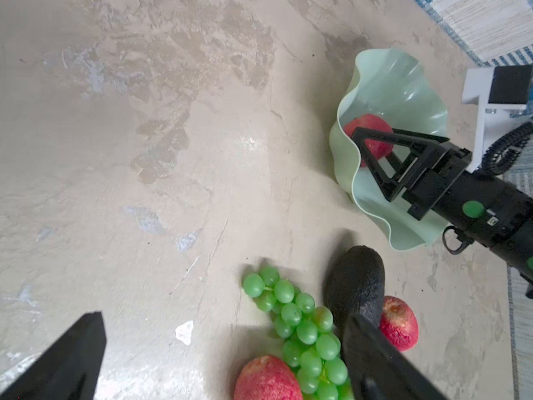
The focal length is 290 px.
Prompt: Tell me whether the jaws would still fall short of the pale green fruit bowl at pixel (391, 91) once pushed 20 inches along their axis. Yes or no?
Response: No

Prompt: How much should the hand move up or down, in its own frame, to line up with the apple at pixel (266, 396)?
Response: 6.5 inches down

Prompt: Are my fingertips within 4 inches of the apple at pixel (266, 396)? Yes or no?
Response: No

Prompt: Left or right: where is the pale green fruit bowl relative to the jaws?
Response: Right

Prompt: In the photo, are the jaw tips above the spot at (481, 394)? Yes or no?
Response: Yes

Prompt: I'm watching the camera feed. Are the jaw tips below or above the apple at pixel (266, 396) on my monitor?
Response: Above

